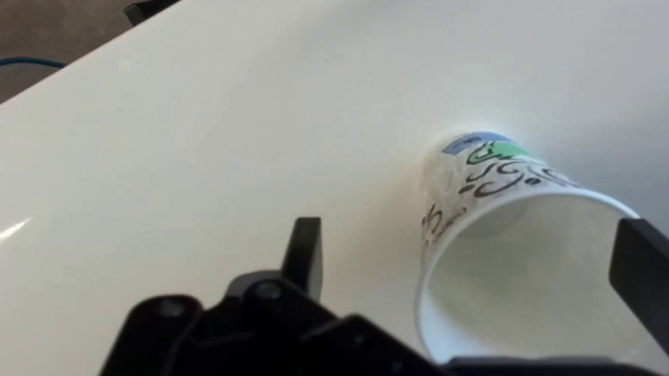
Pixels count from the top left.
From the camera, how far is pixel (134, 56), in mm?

274 mm.

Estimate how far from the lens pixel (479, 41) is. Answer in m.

0.265 m.

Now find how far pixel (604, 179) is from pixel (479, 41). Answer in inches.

4.2 in.

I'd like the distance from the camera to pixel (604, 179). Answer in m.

0.293 m.

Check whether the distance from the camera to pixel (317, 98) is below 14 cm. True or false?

False.

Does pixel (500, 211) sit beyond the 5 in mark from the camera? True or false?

True.

